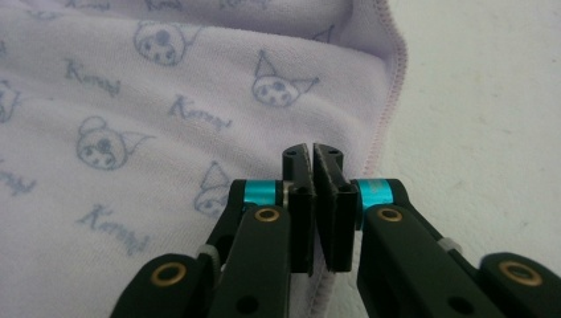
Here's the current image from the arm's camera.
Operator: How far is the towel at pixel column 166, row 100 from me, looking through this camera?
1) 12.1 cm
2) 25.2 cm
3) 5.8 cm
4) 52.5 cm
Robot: 1)
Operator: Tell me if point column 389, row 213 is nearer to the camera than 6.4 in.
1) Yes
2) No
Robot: 1)
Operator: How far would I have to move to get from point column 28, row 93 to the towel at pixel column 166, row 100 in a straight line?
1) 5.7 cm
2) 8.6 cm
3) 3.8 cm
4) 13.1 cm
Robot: 1)
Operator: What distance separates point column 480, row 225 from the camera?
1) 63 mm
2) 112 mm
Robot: 2)
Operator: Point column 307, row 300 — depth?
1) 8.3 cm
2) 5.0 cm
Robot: 1)
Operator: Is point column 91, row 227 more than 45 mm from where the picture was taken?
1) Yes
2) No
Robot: 1)
